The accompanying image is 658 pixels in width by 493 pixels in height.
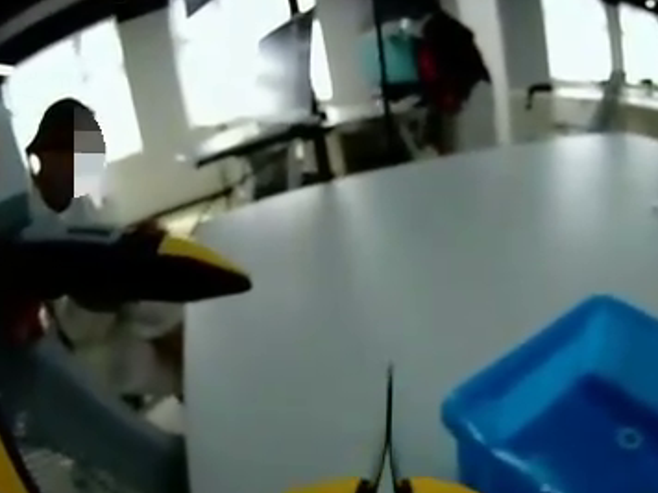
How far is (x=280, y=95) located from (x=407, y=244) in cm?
63.3

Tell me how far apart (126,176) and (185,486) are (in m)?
4.20

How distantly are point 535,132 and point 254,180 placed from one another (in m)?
2.56

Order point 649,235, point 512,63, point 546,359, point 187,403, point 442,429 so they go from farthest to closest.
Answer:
point 512,63 → point 649,235 → point 187,403 → point 442,429 → point 546,359

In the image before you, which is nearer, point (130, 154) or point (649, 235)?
point (649, 235)

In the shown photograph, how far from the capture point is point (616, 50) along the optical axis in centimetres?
368.1

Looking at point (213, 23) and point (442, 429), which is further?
point (213, 23)

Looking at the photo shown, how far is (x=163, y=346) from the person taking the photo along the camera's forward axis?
80.8cm

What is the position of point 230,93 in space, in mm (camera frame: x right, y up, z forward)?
(-1027, 1554, 3683)

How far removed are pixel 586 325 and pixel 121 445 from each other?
26.6 cm

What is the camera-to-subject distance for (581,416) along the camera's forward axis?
16.1cm

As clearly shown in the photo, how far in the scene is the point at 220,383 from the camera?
26.2 centimetres

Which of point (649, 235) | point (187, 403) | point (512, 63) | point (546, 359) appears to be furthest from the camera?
point (512, 63)

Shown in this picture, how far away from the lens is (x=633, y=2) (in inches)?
133.56

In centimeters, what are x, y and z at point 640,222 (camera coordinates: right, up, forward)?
(36.5, 3.9, 35.9)

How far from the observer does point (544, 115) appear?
2.98 m

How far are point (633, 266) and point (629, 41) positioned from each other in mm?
5743

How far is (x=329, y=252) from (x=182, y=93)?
383.1 centimetres

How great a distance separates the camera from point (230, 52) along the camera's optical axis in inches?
139.53

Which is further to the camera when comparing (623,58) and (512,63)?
(623,58)

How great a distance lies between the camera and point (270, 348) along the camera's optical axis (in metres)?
0.29

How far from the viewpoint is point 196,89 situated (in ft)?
11.82

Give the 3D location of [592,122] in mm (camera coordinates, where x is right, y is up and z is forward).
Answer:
(1166, 604, 1432)
